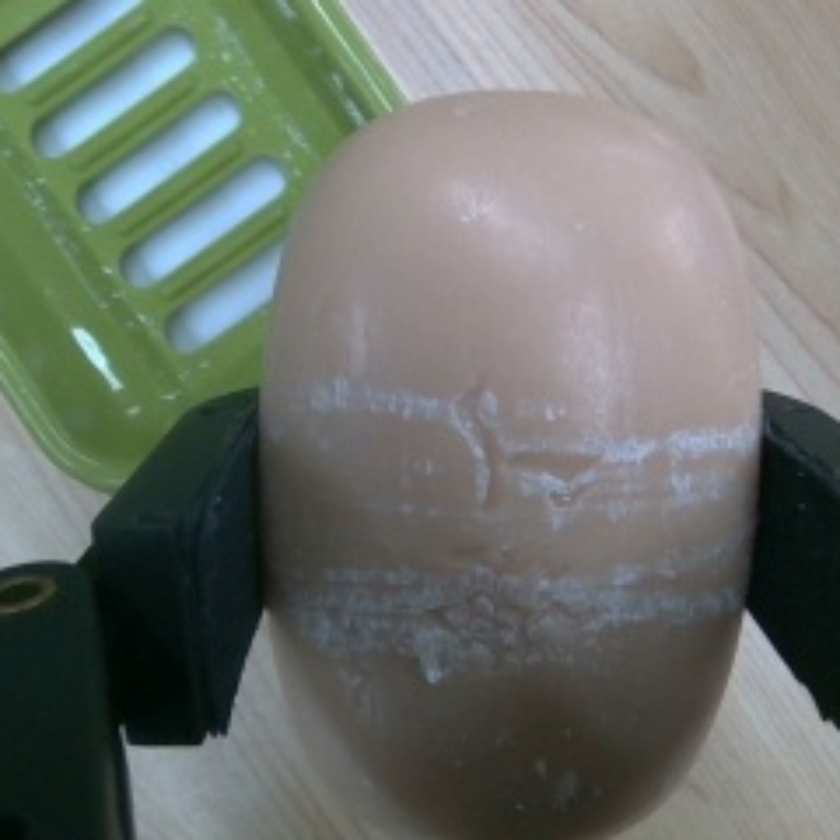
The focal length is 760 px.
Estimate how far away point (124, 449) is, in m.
0.147
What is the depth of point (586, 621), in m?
0.077
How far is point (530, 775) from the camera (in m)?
0.080
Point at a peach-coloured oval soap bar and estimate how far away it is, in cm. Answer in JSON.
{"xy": [509, 411], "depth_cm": 7.4}
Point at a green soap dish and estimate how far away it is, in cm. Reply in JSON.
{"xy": [85, 141], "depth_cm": 16.4}
